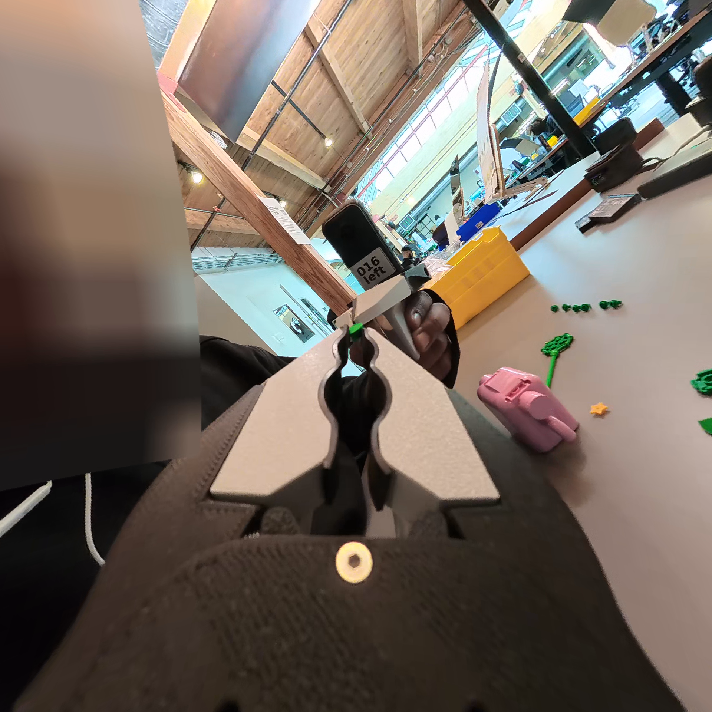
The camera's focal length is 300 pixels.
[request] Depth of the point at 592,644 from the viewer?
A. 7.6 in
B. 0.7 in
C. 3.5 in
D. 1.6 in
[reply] D. 1.6 in
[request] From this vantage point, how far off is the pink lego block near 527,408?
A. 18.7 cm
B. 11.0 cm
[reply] A. 18.7 cm
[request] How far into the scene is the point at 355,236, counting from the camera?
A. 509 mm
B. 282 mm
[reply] B. 282 mm
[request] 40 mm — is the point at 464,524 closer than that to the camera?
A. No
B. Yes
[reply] A. No
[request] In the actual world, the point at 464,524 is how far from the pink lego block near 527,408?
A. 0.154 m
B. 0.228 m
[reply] A. 0.154 m
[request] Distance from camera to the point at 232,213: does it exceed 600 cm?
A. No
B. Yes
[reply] A. No
